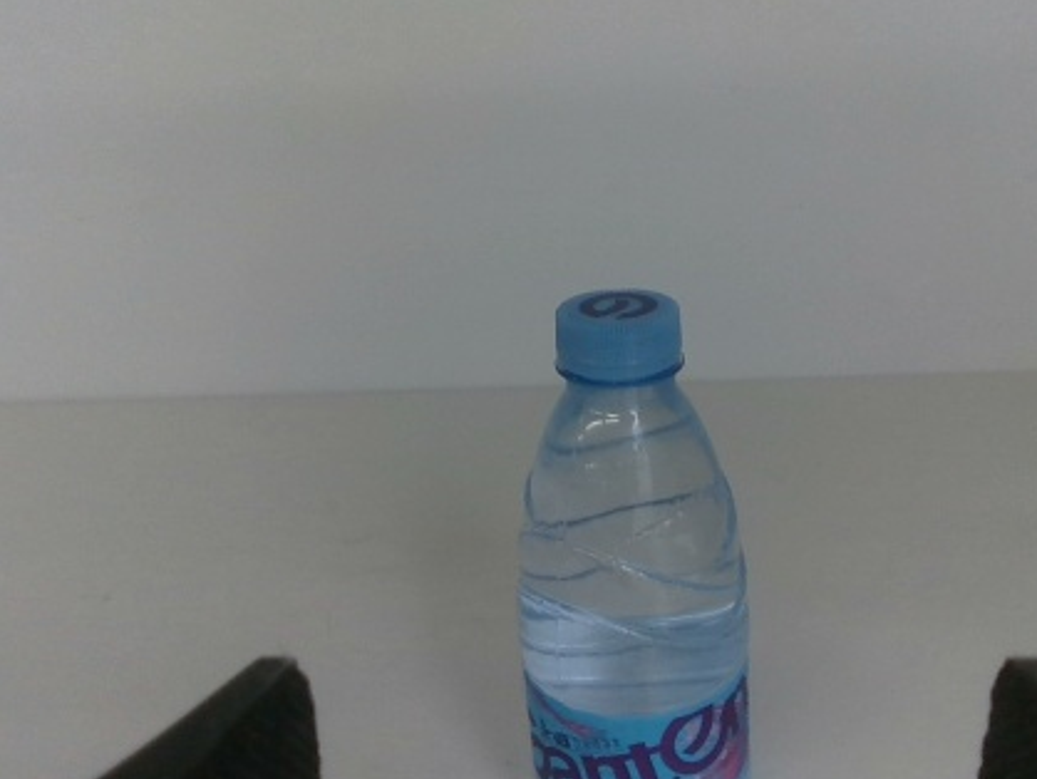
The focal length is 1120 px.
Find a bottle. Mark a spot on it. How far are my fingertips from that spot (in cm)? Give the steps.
Where the fingertips would meet: pixel (655, 730), depth ~ 11.9 cm
Bottle: pixel (633, 569), depth ~ 27.3 cm
Forward = object depth - fingertip depth = 27.3 - 11.9 = 15.4 cm
Right of the fingertips ~ 0.3 cm
Down from the fingertips ~ 0.2 cm
Total distance = sqrt(forward**2 + right**2 + down**2) = sqrt(15.4**2 + 0.3**2 + 0.2**2) = 15.4 cm
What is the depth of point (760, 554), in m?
0.47
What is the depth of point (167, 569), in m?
0.49
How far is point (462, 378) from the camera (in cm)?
64.8
